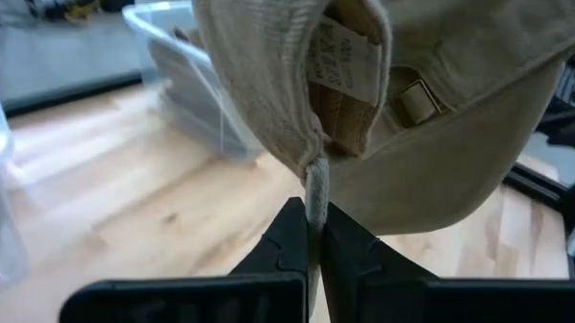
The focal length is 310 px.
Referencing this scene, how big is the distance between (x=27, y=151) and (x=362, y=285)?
480 mm

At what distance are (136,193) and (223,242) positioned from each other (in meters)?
0.128

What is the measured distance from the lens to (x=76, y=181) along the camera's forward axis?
0.377m

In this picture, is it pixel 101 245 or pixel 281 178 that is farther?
pixel 281 178

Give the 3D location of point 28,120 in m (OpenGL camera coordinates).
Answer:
(-0.364, 0.057, -0.430)

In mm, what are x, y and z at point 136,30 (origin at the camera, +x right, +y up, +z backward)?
(-212, 183, -430)

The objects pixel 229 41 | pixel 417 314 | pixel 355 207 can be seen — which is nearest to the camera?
pixel 417 314

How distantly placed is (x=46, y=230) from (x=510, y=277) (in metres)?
0.570

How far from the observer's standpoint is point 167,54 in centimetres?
42.9

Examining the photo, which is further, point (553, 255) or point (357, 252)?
point (553, 255)

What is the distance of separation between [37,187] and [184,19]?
1.096 feet

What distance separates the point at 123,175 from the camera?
40.4 centimetres

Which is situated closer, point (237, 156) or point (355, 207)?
point (355, 207)

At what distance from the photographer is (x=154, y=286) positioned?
1.40 inches

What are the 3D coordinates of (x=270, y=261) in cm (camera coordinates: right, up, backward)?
(-0.3, -2.1, -6.5)

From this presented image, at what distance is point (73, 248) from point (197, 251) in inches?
4.86

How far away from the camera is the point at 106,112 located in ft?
1.596

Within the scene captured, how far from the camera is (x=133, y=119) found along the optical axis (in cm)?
49.2

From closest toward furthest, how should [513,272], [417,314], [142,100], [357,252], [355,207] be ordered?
[417,314], [357,252], [355,207], [513,272], [142,100]

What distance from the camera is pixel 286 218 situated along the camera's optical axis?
8.8 centimetres

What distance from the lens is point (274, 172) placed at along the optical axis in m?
0.489

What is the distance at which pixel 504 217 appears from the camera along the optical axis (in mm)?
524

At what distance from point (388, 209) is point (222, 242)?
0.254m
